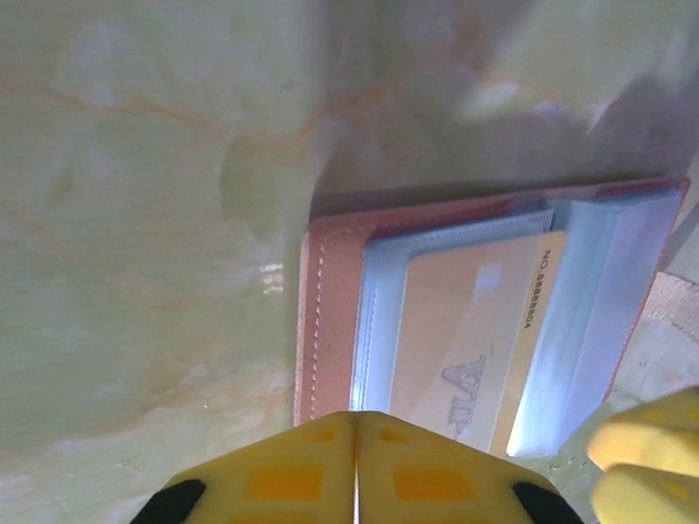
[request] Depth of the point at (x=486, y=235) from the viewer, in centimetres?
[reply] 11.3
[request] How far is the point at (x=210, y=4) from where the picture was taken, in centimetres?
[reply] 7.1
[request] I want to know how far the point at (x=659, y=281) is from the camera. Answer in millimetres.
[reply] 208
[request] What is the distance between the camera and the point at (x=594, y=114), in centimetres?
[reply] 13.4
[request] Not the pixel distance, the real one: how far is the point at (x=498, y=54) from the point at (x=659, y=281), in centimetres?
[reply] 15.7
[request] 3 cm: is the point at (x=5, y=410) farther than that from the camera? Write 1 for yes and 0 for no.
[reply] 1
